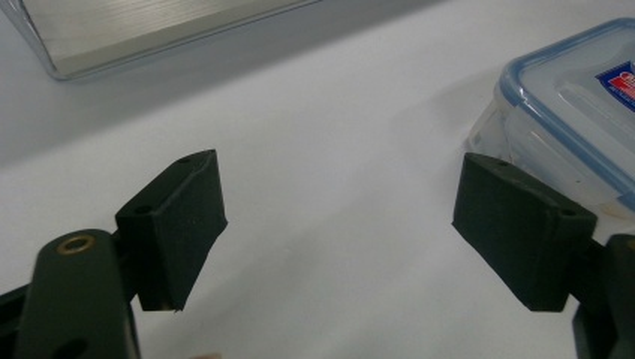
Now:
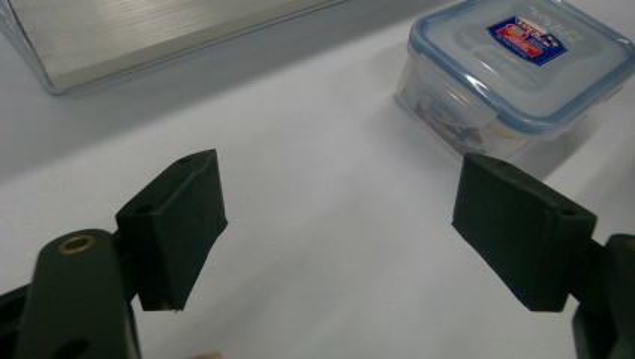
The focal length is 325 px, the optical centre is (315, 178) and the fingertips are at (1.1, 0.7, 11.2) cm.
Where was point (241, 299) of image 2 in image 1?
[245, 299]
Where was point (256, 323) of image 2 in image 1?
[260, 324]
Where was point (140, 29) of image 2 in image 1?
[146, 13]
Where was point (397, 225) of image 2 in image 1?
[407, 227]
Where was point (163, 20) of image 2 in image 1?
[171, 5]
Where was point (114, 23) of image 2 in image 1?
[121, 6]
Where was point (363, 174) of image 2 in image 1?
[374, 174]
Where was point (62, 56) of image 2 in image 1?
[66, 39]
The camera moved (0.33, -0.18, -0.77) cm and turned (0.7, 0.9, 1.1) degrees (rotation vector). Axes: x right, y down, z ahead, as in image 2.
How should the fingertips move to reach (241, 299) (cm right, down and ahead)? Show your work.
Match in image 1: (245, 299)
Lens distortion: small
Without the rotation = (245, 299) rotated by (-0.7, -0.9, -1.1) degrees = (242, 305)
Disparity in y = 305 - 299 = 6 px, too small to triangulate
Depth ~ 13.8 cm
Right of the camera = (x - centre x) * depth / focal length = (241 - 315) * 13.8 / 325 = -3.1 cm
Down from the camera = (y - centre y) * depth / focal length = (299 - 178) * 13.8 / 325 = 5.1 cm
From the fingertips = (right, down, depth) - fingertips = (-3.1, 5.1, 13.8) - (1.1, 0.7, 11.2) = (-4.2, 4.4, 2.6) cm
Would closing now pinch that exact spot? no
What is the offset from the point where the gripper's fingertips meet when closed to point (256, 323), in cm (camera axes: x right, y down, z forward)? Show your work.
Match in image 1: (260, 324)
Lens distortion: small
Without the rotation = (260, 324) rotated by (-0.7, -0.9, -1.1) degrees = (257, 330)
Disparity in y = 330 - 323 = 7 px, too small to triangulate
Depth ~ 13.4 cm
Right of the camera = (x - centre x) * depth / focal length = (256 - 315) * 13.4 / 325 = -2.4 cm
Down from the camera = (y - centre y) * depth / focal length = (323 - 178) * 13.4 / 325 = 6.0 cm
From the fingertips = (right, down, depth) - fingertips = (-2.4, 6.0, 13.4) - (1.1, 0.7, 11.2) = (-3.5, 5.3, 2.2) cm
Would closing now pinch that exact spot? no
